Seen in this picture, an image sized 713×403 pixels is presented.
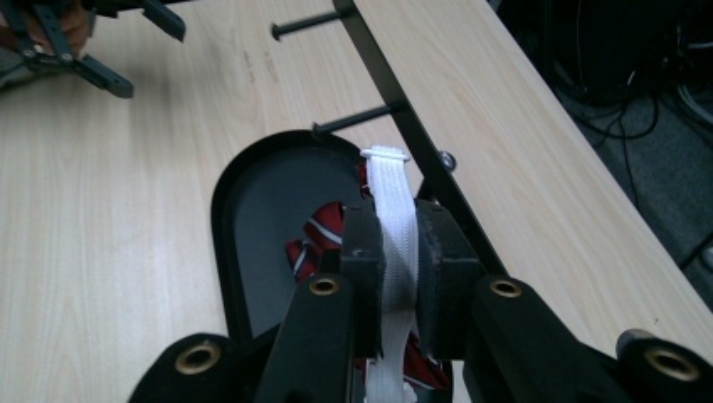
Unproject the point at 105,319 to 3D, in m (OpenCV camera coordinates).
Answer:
(-0.205, 0.097, 0.296)

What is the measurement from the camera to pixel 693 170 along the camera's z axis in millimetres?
1265

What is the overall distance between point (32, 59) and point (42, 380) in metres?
0.248

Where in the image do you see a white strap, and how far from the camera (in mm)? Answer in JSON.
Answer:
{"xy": [396, 244], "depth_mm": 97}

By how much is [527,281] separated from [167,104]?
0.409 meters

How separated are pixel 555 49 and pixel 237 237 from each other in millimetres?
1427

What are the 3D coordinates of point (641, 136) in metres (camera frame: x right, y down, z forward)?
(1.037, -0.234, 1.317)

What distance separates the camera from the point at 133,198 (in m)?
0.345

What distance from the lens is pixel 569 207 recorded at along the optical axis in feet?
1.217

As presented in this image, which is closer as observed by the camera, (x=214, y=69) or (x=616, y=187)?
(x=616, y=187)

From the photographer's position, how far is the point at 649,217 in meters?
1.176

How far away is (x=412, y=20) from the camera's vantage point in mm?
479

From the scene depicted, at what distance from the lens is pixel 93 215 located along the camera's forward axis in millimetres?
335

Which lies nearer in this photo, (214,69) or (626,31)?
(214,69)

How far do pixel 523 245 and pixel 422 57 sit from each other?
0.255 metres

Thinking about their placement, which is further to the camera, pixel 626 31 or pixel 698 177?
pixel 698 177

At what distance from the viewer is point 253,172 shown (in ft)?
1.186

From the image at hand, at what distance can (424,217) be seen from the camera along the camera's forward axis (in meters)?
0.095
